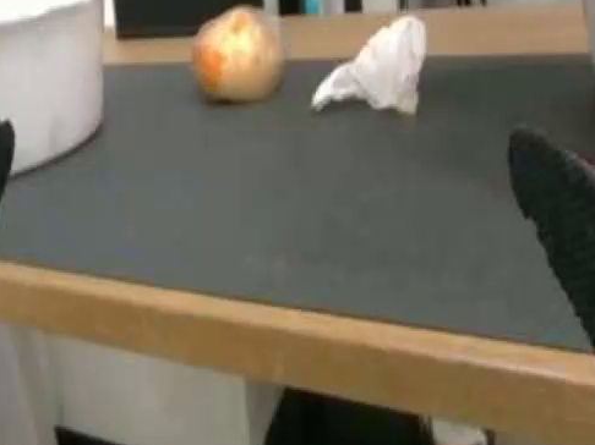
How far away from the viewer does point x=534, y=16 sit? ~742 mm
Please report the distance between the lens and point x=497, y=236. ~325 mm
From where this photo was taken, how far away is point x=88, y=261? ~336 mm
